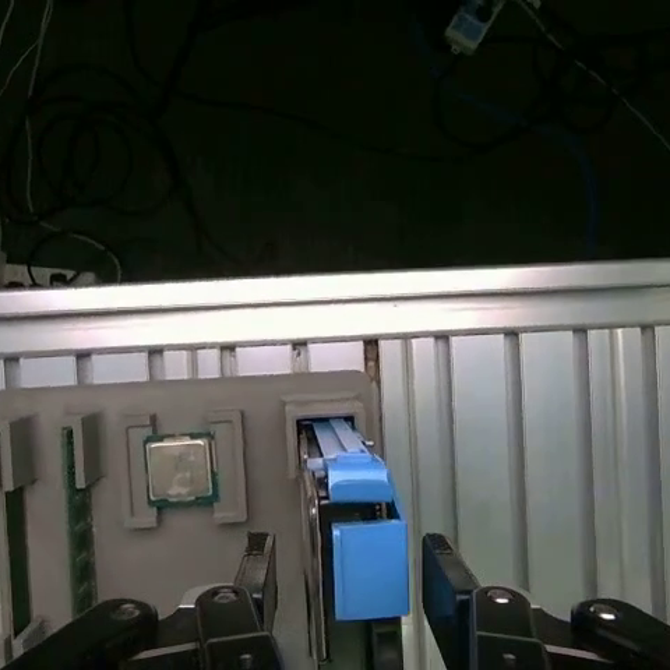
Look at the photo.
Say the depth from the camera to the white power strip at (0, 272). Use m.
1.093 m
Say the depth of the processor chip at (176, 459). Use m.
0.285 m
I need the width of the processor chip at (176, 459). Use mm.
34 mm
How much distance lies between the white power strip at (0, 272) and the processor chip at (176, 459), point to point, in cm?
100.4 cm
